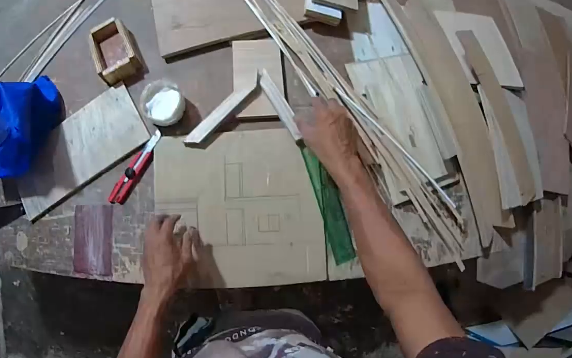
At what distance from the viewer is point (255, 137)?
2.062 feet

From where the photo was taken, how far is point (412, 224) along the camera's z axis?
66.4 cm

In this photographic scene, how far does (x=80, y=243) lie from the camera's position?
575 millimetres

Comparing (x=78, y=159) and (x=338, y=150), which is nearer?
(x=338, y=150)

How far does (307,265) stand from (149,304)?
0.309 meters

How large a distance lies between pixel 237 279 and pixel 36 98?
0.582 m

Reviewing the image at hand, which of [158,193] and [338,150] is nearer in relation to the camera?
[338,150]

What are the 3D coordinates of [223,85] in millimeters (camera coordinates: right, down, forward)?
(-131, -197, 644)

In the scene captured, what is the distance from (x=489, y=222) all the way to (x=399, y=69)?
42.1 centimetres

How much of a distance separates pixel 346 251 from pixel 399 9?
0.600m

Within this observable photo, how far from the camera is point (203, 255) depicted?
1.950ft

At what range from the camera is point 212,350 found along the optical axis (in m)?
0.418

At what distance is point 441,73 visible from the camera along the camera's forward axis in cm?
62.6

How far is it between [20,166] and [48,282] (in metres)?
1.039

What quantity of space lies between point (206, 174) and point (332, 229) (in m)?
0.273

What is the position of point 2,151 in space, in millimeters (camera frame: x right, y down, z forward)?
(-600, -48, 475)

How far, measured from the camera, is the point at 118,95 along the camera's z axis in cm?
61.4

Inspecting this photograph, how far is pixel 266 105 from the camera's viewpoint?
25.00 inches

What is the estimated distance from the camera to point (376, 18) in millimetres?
709

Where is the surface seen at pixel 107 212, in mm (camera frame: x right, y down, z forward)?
(-372, 76, 593)
